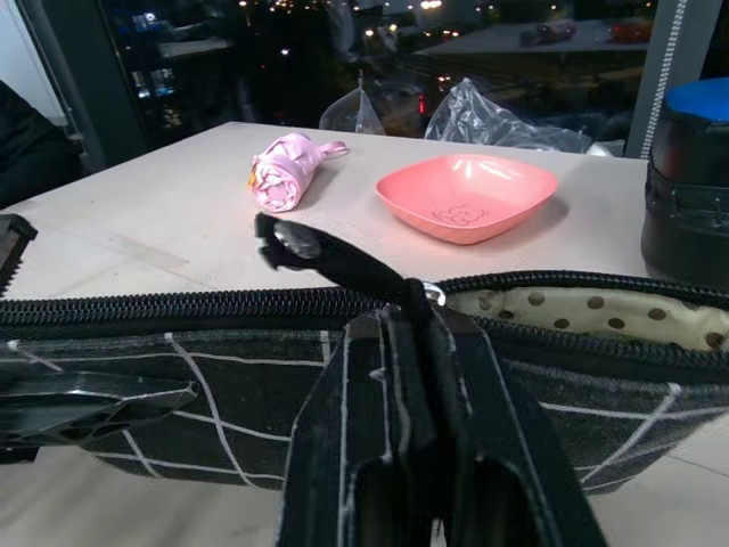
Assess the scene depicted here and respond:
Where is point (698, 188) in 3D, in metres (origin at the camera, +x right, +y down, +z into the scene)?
(0.208, -0.052, 0.276)

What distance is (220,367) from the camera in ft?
0.396

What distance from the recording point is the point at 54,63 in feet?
3.520

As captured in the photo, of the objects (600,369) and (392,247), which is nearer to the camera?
(600,369)

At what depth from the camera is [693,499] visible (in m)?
0.197

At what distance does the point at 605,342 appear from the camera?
0.352 feet

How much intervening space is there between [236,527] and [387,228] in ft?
0.980

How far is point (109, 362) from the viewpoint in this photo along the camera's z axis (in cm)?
12.2

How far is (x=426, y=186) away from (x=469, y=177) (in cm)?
4.9

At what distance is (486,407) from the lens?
0.063 metres

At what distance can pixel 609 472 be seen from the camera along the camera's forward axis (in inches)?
5.67

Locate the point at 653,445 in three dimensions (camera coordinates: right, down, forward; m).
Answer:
(0.085, 0.049, 0.131)

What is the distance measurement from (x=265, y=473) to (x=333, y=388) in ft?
0.410

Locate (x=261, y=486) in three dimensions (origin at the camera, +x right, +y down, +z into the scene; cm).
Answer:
(-4.0, 8.9, 19.2)

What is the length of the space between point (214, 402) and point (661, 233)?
1.001 ft

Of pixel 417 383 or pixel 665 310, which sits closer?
pixel 417 383

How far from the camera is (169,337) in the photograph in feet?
0.375

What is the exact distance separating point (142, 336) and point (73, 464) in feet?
0.589

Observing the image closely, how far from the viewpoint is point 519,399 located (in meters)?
0.065

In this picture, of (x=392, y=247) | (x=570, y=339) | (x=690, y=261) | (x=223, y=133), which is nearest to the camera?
(x=570, y=339)

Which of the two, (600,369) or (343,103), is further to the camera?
(343,103)

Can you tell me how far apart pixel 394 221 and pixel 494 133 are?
0.563 m

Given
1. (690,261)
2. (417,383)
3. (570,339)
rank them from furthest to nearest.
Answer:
(690,261) → (570,339) → (417,383)
